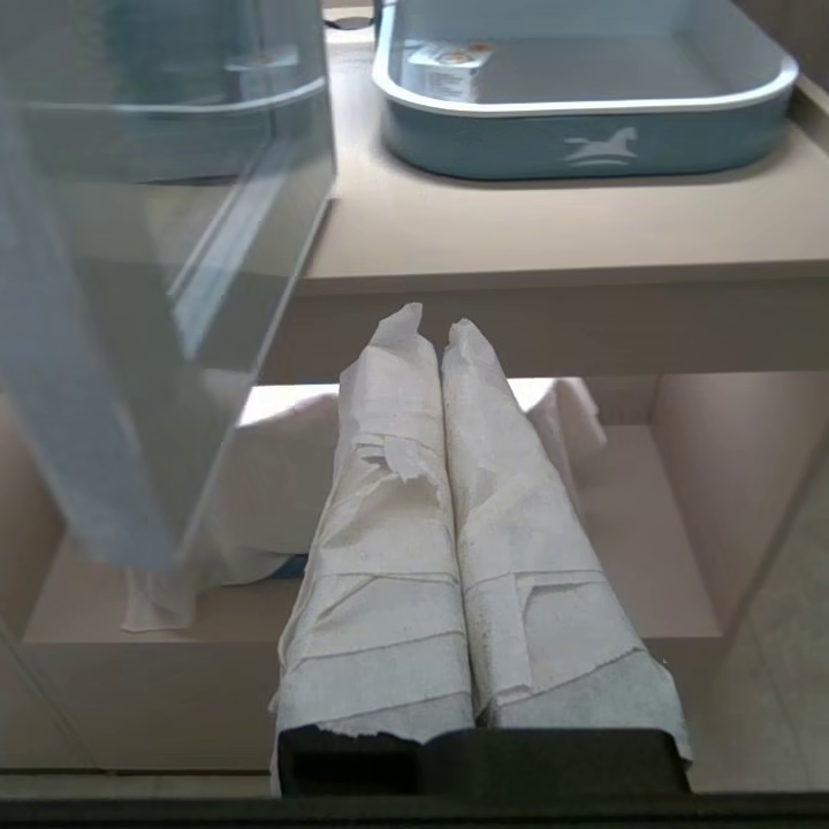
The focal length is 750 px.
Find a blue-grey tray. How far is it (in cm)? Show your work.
Position in the image: (588, 114)
Edges: (378, 90), (792, 90)
Apparent size = 792 - 378 = 414 px
Physical size ≈ 32.4 cm
Distance from the camera = focal length × physical size / apparent size = 750 × 32.4 / 414 = 58.7 cm
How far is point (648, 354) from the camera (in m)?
0.560
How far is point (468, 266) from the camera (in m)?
0.519
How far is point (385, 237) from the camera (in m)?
0.555
